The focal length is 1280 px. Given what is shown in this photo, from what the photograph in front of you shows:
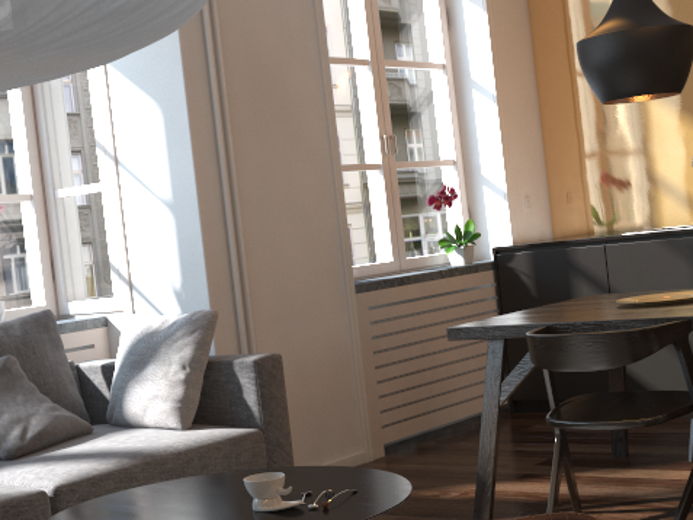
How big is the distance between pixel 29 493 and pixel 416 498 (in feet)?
5.75

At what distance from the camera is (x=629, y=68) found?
448 centimetres

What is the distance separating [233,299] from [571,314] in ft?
4.74

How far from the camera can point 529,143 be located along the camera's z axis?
727 centimetres

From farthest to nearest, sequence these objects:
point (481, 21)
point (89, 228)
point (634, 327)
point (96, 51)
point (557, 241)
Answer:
point (89, 228) > point (481, 21) > point (557, 241) > point (634, 327) > point (96, 51)

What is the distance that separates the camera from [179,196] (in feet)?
17.1

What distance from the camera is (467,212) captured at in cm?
713

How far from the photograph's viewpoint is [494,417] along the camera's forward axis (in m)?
4.52

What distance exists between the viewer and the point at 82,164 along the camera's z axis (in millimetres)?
57736

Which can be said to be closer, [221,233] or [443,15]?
[221,233]

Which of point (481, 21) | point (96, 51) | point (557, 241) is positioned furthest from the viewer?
point (481, 21)

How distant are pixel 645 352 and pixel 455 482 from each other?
5.02ft

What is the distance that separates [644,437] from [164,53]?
8.80 feet

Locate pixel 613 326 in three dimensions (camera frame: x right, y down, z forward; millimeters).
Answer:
(857, 212, 4170)

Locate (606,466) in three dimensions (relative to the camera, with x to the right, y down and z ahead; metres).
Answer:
(1.04, 0.83, 5.21)

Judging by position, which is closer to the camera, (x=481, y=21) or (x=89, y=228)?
(x=481, y=21)

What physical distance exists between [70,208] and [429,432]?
26324 mm

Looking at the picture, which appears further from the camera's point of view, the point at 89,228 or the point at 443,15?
the point at 89,228

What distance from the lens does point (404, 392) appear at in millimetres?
6137

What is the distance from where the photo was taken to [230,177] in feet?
17.4

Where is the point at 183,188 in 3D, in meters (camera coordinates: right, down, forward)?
(-0.66, -0.29, 5.19)

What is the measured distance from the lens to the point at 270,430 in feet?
14.9

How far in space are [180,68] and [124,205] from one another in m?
0.66
